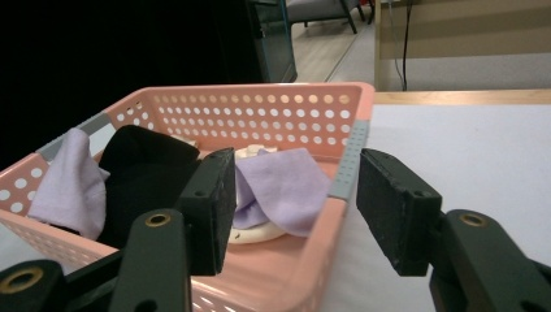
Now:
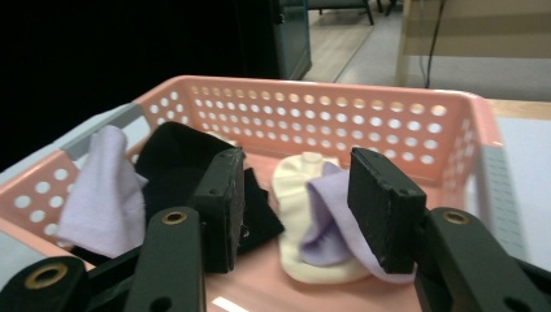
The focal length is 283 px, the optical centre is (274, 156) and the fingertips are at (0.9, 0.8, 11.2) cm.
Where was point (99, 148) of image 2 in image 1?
[64, 147]
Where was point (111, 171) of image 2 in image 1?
[73, 163]
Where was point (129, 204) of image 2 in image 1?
[91, 191]
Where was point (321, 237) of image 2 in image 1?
[248, 207]
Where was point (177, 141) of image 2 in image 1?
[136, 141]
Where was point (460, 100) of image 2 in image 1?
[356, 90]
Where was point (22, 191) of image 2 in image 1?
[3, 186]
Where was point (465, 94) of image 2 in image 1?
[359, 85]
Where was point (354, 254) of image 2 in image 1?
[267, 216]
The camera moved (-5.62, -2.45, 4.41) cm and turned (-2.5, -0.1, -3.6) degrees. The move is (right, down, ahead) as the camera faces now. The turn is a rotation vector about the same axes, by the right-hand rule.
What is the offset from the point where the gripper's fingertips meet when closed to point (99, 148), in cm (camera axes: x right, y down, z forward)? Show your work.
Match in image 1: (64, 147)
Lens distortion: small
With the camera's turn undone = (64, 147) rotated by (2.5, 0.1, 3.6) degrees = (65, 121)
Disparity in x = 65 - 99 = -34 px
Pixels from centre = 65 - 274 = -209 px
Depth = (focal length * move right - pixels from centre * move ahead) / disparity = (283 * (-5.62) - (-209) * 4.41) / (-34) = (-1590.46 - (-921.69)) / (-34) = -668.77 / (-34) = 19.7 cm
Right of the camera = (x - centre x) * depth / focal length = (99 - 274) * 19.7 / 283 = -12.2 cm
Down from the camera = (y - centre y) * depth / focal length = (148 - 156) * 19.7 / 283 = -0.6 cm
Offset = (right, down, depth) - fingertips = (-12.2, -0.6, 19.7) - (0.9, 0.8, 11.2) = (-13.1, -1.4, 8.5) cm
Between the fingers? no
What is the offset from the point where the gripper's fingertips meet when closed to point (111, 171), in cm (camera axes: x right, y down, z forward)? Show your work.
Match in image 1: (73, 163)
Lens distortion: small
With the camera's turn undone = (73, 163) rotated by (2.5, 0.1, 3.6) degrees = (74, 138)
Disparity in x = 74 - 111 = -37 px
Pixels from centre = 74 - 274 = -200 px
Depth = (focal length * move right - pixels from centre * move ahead) / disparity = (283 * (-5.62) - (-200) * 4.41) / (-37) = (-1590.46 - (-882)) / (-37) = -708.46 / (-37) = 19.1 cm
Right of the camera = (x - centre x) * depth / focal length = (111 - 274) * 19.1 / 283 = -11.0 cm
Down from the camera = (y - centre y) * depth / focal length = (171 - 156) * 19.1 / 283 = 1.0 cm
Offset = (right, down, depth) - fingertips = (-11.0, 1.0, 19.1) - (0.9, 0.8, 11.2) = (-11.9, 0.2, 7.9) cm
Between the fingers? no
